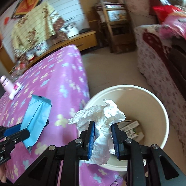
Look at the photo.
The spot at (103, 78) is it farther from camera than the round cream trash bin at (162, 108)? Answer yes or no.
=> Yes.
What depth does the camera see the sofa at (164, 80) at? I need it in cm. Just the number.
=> 38.4
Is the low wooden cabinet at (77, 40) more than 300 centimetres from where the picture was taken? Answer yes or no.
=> No.
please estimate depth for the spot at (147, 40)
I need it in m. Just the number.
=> 0.375
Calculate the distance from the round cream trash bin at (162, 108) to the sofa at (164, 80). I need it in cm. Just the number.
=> 31.8
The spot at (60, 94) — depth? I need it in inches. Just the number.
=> 9.4
